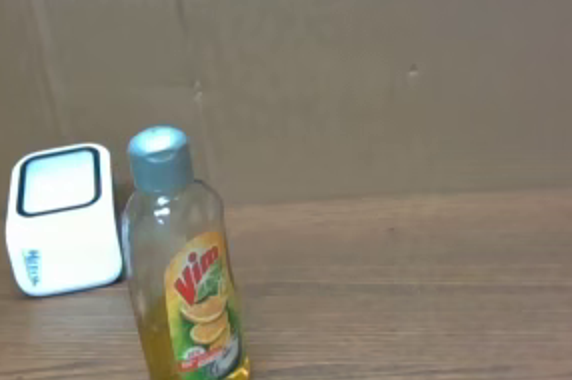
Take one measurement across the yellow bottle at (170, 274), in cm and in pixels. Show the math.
Physical size ~ 5.5 cm
Endpoints: (128, 282), (228, 264)
Size in the image = sqrt((228 - 128)**2 + (282 - 264)**2) = 102 px
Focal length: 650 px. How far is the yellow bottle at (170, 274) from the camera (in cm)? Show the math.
Depth = focal length * physical size / size in the image = 650 * 5.5 / 102 = 35.0 cm
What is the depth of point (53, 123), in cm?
65.4
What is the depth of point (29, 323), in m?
0.503
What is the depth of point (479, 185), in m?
0.578
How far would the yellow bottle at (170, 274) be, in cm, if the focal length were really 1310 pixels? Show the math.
Depth = focal length * physical size / size in the image = 1310 * 5.5 / 102 = 70.6 cm
